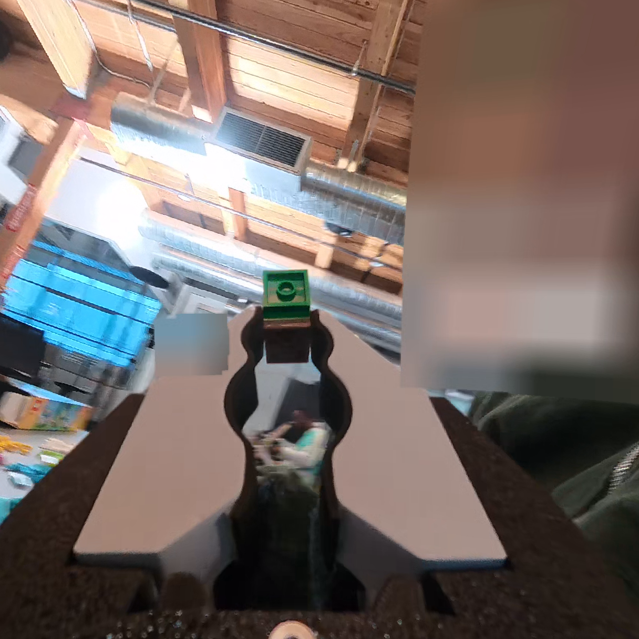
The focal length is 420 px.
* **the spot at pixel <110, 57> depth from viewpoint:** 3.790m
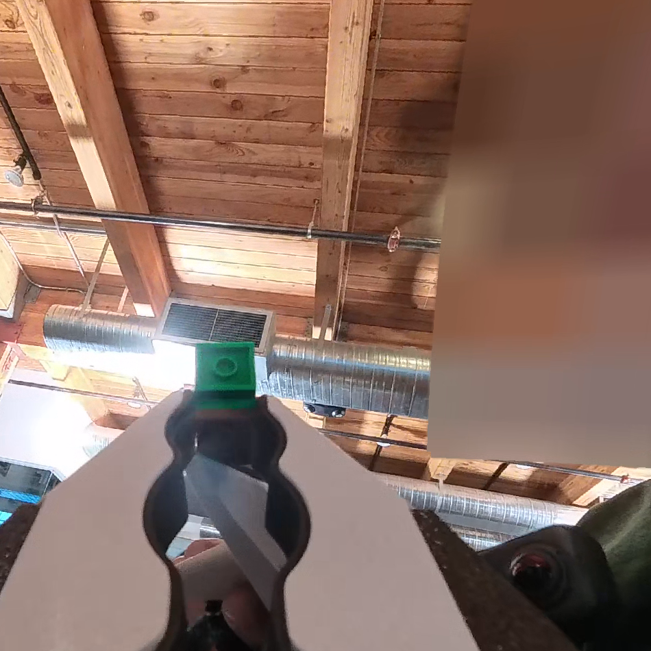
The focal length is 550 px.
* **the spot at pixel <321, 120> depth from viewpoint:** 3.082m
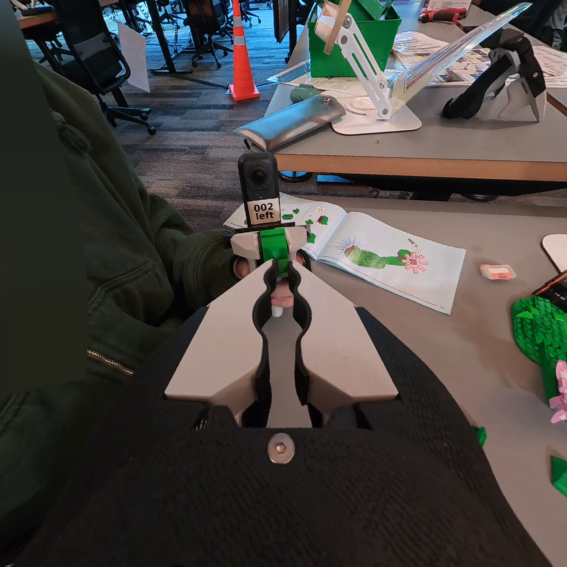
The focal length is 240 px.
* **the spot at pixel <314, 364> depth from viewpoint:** 0.073m
